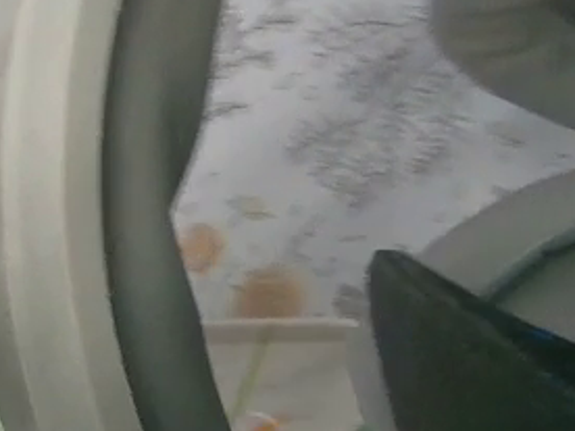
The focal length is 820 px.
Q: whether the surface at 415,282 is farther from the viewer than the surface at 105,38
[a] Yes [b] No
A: a
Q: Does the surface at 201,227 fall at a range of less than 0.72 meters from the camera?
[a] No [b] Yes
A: b
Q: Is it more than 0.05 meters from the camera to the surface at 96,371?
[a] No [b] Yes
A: b
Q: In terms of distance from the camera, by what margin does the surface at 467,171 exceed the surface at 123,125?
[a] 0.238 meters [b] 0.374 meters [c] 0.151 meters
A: a
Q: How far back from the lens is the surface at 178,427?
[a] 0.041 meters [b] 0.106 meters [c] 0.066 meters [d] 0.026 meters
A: b
